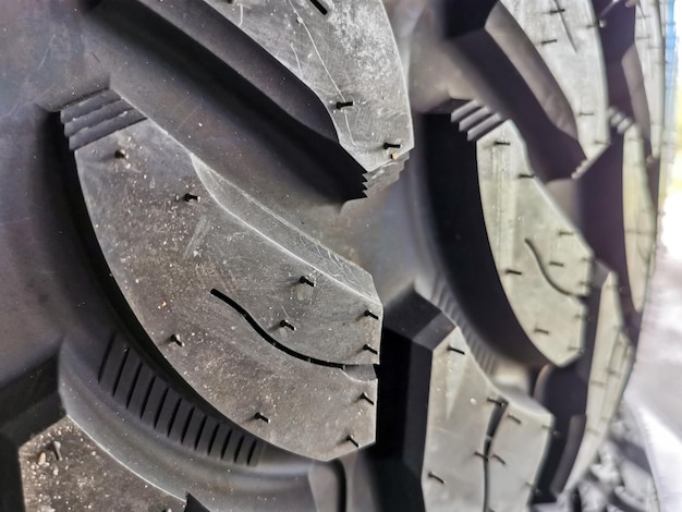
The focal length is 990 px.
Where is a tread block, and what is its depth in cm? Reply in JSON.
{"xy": [232, 296], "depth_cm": 24.6}
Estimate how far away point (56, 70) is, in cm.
23.4
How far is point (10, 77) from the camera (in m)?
0.230
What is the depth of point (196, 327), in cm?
24.3
